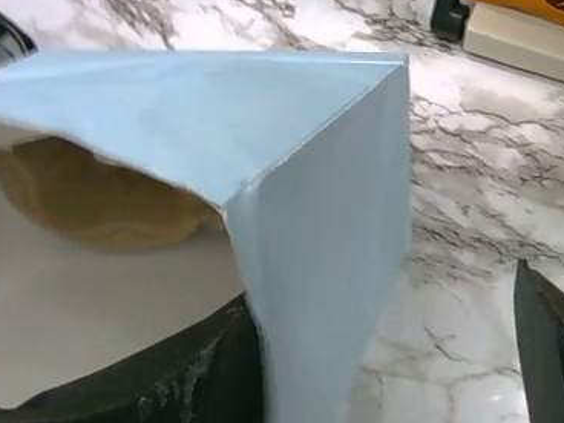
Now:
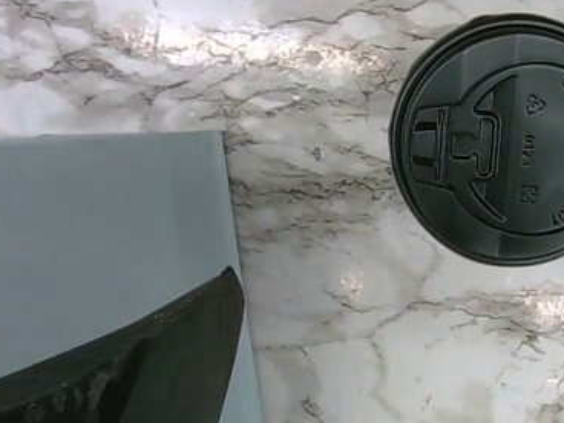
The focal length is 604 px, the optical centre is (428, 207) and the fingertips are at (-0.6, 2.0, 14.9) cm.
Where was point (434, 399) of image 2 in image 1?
out of view
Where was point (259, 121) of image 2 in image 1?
[428, 170]
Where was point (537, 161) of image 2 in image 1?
out of view
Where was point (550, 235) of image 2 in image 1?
out of view
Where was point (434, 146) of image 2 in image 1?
out of view
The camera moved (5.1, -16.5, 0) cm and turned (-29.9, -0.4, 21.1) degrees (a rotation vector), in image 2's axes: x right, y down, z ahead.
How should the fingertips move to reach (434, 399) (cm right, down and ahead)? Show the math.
Match in image 1: out of view, so can't triangulate
Depth ≈ 35.3 cm
Right of the camera = (x - centre x) * depth / focal length = (434 - 428) * 35.3 / 604 = 0.4 cm
Down from the camera = (y - centre y) * depth / focal length = (399 - 207) * 35.3 / 604 = 11.2 cm
From the fingertips = (right, down, depth) - fingertips = (0.4, 11.2, 35.3) - (-0.6, 2.0, 14.9) = (1.0, 9.2, 20.4) cm
Between the fingers? no
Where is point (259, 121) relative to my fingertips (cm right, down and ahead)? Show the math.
Match in image 1: (428, 170)
Lens distortion: small
Without the rotation = (428, 170) rotated by (29.9, 0.4, -21.1) degrees = (351, -180)
Disparity in y = -180 - 121 = -301 px
Pixels from centre = -180 - 207 = -387 px
Depth = (focal length * move down - pixels from centre * move ahead) / disparity = (604 * (-16.5) - (-387) * 0) / (-301) = (-9966 - 0) / (-301) = -9966 / (-301) = 33.1 cm
Right of the camera = (x - centre x) * depth / focal length = (259 - 428) * 33.1 / 604 = -9.3 cm
Down from the camera = (y - centre y) * depth / focal length = (121 - 207) * 33.1 / 604 = -4.7 cm
From the fingertips = (right, down, depth) - fingertips = (-9.3, -4.7, 33.1) - (-0.6, 2.0, 14.9) = (-8.7, -6.7, 18.2) cm
Between the fingers? no
